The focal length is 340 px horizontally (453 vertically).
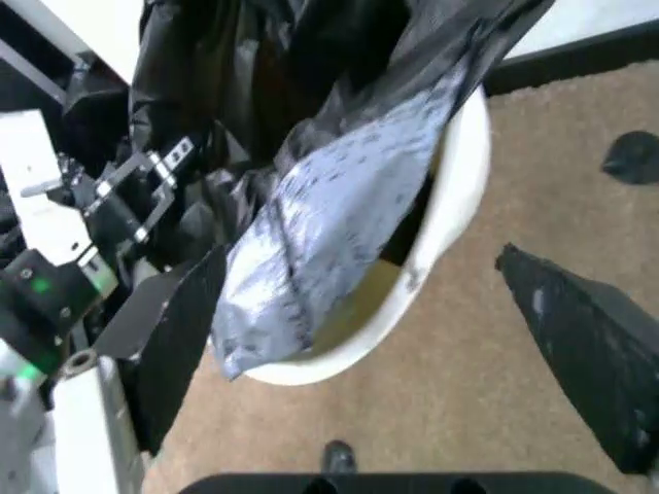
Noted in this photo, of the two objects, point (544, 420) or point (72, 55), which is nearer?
point (544, 420)

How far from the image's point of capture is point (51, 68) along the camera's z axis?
107.7 cm

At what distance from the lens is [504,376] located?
0.457 m

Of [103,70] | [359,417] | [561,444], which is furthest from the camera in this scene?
[103,70]

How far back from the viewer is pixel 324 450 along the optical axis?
0.556 metres

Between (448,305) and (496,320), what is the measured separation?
69mm

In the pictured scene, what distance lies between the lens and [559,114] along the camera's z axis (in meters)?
0.525

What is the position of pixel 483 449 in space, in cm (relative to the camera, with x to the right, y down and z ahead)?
(21.0, 20.1, 44.9)

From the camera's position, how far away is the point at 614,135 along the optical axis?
0.481 m

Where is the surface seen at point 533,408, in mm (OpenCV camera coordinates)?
(268, 154, 433)

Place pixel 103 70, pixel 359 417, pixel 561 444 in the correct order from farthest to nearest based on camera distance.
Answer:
pixel 103 70, pixel 359 417, pixel 561 444

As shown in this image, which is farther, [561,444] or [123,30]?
[123,30]

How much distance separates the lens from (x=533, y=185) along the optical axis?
50.9 centimetres

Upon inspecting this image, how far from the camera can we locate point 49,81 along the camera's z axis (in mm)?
1041

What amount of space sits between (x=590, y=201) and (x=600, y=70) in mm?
174

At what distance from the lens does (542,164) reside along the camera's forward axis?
1.685 feet

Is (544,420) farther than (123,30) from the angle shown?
No

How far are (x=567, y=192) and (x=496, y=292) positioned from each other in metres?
0.149

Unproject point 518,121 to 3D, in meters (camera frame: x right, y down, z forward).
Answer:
(0.315, -0.157, 0.550)

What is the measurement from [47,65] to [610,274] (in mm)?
1481

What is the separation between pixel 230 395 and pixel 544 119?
674 mm

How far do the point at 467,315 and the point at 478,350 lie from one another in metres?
0.040

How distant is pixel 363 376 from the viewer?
56.0 cm
